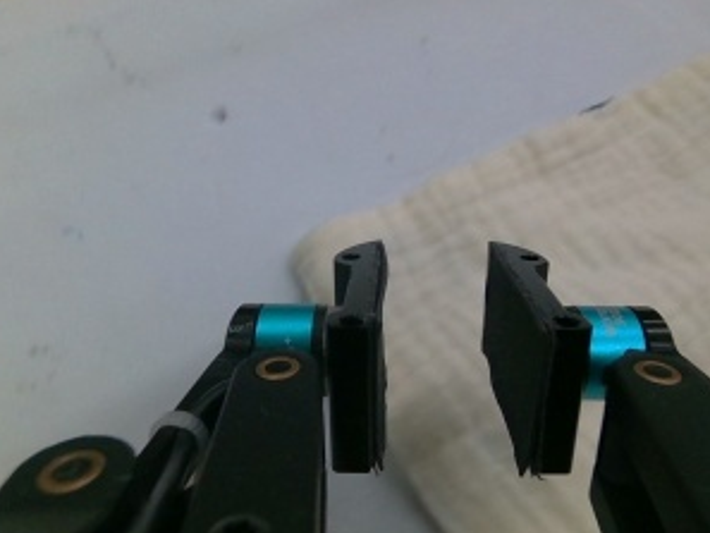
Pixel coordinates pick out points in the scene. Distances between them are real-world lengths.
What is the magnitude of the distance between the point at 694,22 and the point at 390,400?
0.218 metres

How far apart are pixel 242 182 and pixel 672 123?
0.520 ft

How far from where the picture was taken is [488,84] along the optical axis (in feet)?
0.629

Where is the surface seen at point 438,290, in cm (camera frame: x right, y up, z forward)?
(2.4, -0.7, 14.8)

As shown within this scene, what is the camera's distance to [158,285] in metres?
0.146

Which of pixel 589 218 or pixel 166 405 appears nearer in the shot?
pixel 166 405

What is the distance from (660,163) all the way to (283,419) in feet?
0.565

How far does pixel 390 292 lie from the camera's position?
0.147 metres

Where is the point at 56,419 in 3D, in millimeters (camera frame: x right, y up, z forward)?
(-71, -36, 128)

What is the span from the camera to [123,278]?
0.146m

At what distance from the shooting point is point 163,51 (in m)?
0.192

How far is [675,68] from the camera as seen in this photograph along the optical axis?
202 millimetres

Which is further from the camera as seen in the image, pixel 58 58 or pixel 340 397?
pixel 58 58

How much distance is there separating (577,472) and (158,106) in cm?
16.7

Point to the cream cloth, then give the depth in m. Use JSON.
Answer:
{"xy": [653, 252], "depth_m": 0.158}

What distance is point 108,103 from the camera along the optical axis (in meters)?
0.178

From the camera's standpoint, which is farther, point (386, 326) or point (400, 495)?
point (386, 326)

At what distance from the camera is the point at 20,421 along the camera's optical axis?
0.417 feet
